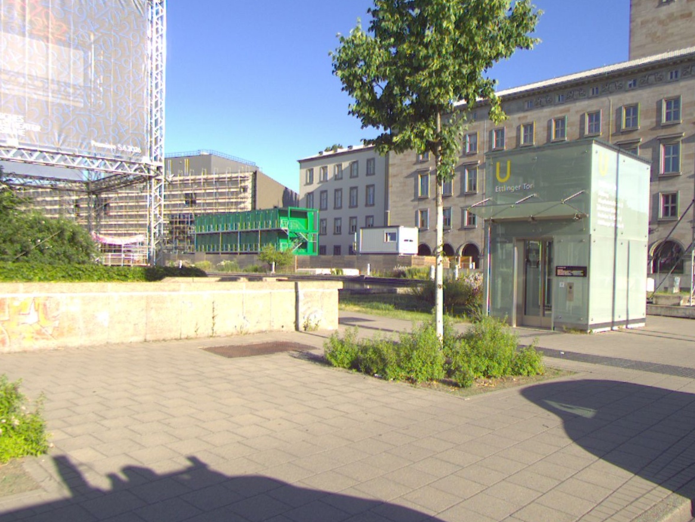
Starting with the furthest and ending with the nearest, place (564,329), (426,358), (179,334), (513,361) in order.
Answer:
(564,329) → (179,334) → (513,361) → (426,358)

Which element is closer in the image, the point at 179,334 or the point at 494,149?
the point at 179,334

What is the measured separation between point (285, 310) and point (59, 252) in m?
7.62

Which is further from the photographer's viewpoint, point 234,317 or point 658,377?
point 234,317

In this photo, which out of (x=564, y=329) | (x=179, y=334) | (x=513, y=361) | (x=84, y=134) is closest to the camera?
(x=513, y=361)

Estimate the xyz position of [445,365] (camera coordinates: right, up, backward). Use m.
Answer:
(1.23, -1.27, -7.45)

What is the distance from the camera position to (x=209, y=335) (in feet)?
33.0

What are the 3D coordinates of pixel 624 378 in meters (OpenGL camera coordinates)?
(3.60, -1.47, -7.76)

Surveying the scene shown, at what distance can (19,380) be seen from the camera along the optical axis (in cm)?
621

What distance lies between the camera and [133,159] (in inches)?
627

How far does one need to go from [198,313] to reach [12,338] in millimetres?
2861

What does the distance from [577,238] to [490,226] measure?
225cm

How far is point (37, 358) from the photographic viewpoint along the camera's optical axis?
7507 millimetres

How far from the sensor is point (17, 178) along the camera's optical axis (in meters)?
18.2

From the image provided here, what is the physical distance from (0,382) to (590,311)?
11699mm

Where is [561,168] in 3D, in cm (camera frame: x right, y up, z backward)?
(497, 208, -1394)

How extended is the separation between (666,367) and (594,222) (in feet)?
17.7

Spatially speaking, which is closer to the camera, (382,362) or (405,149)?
(382,362)

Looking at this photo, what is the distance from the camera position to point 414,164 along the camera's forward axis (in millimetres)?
75808

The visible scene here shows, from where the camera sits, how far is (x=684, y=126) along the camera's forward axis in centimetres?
5334

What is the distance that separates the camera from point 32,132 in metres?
14.2

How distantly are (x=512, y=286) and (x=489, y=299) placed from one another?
2.14 feet

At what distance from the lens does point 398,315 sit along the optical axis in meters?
15.7
